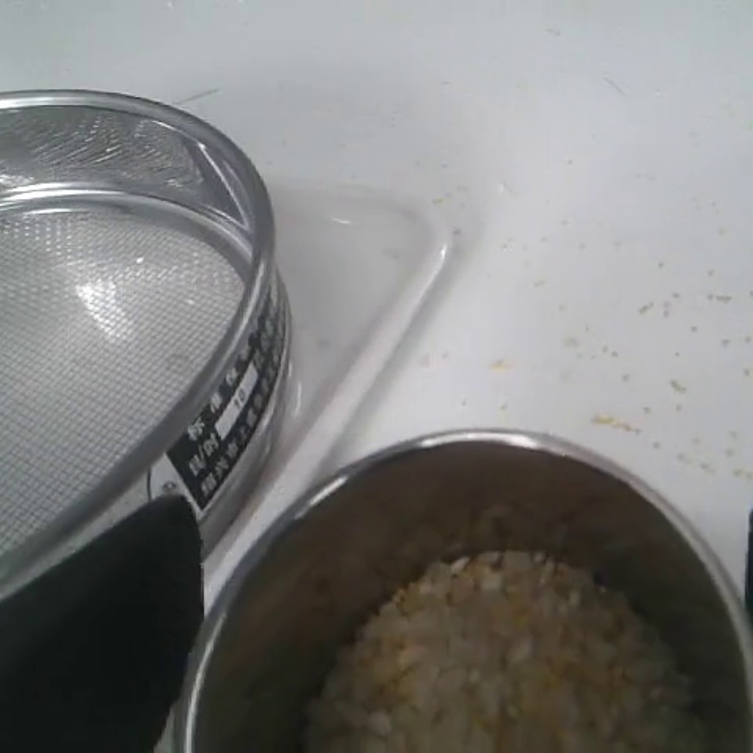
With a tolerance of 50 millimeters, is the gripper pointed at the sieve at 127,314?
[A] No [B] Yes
[A]
